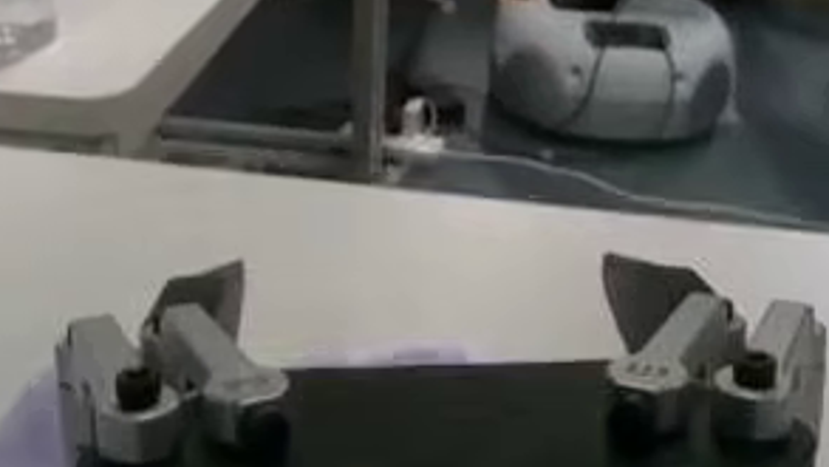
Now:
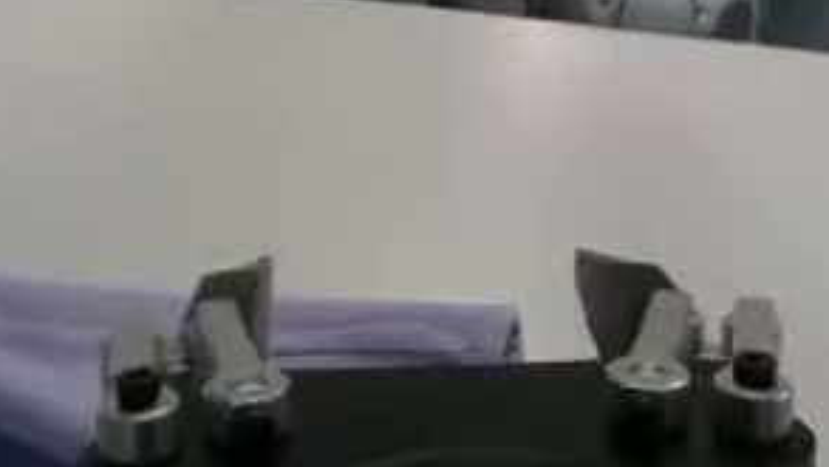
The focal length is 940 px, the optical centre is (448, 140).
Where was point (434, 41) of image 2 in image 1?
[420, 253]
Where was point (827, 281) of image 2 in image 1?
out of view
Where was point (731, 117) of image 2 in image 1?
out of view
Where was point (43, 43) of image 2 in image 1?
out of view
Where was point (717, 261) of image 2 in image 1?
out of view
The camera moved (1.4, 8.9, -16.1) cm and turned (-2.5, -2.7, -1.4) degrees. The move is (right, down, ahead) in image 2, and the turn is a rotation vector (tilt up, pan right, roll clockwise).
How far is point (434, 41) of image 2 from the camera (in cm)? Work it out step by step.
Same point in image 1: (420, 253)
Lens distortion: small
Without the rotation = (420, 253) rotated by (2.5, 2.7, 1.4) degrees = (462, 211)
Shift in y = 211 - 41 = 170 px
Pixels from centre = 211 - 140 = 71 px
Depth = (focal length * move down - pixels from centre * move ahead) / shift = (940 * 8.9 - 71 * (-16.1)) / 170 = (8366 - (-1143.1)) / 170 = 9509.1 / 170 = 55.9 cm
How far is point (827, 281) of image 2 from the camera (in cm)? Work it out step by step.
Same point in image 1: out of view, so can't triangulate
Estimated depth ~ 38.5 cm
